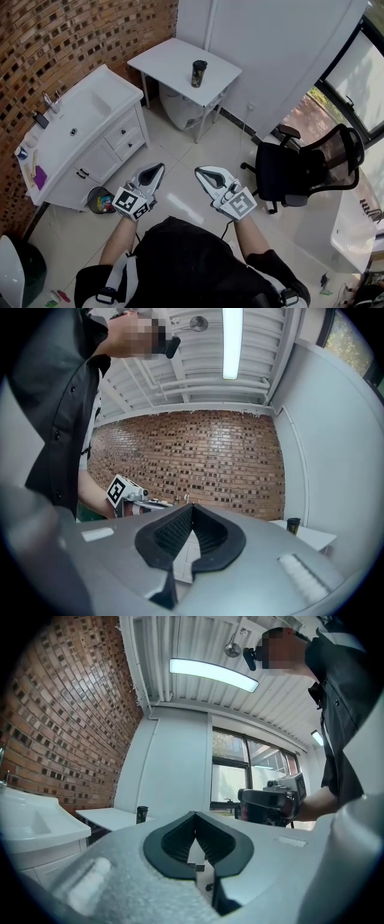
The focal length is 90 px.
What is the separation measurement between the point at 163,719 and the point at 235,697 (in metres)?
1.488

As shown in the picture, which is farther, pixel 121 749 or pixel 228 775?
pixel 228 775

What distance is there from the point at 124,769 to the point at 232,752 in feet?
6.610

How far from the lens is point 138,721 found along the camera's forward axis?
1.415 meters

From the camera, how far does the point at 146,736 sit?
4.552 ft

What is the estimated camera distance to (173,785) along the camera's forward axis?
1195mm

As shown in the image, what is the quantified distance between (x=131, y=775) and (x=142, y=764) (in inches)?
8.88

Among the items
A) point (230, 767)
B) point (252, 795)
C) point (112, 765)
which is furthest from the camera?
point (230, 767)

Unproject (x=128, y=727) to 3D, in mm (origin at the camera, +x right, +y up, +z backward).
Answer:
(-1007, 609, -1155)

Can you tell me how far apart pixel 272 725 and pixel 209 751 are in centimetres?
208.0

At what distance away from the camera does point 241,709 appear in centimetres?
167.1

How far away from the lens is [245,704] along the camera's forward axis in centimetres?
154.2

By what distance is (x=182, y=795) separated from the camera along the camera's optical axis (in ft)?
3.835

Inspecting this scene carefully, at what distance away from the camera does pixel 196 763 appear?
133.6 cm

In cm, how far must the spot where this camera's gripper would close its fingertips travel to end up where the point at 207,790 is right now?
115.1

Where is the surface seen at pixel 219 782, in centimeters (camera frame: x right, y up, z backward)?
(47.2, -28.9, -159.9)

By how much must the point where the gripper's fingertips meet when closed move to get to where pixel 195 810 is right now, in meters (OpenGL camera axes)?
(0.025, -0.521, -1.015)

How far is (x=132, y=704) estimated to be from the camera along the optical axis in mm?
1098

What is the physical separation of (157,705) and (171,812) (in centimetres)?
197.2

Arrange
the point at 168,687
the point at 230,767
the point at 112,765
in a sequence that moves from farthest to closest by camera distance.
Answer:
1. the point at 230,767
2. the point at 168,687
3. the point at 112,765

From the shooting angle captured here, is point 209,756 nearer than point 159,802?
No

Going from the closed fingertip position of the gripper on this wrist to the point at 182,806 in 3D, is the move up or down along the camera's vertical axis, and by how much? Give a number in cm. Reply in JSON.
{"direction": "down", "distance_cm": 46.2}

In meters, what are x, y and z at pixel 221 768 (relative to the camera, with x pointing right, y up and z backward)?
(0.545, -0.016, -1.696)

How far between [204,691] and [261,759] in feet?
6.577

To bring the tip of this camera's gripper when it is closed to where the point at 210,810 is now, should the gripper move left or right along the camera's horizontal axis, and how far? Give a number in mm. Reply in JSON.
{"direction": "right", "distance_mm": 282}

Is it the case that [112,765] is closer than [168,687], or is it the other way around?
[112,765]

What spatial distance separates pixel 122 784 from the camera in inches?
43.52
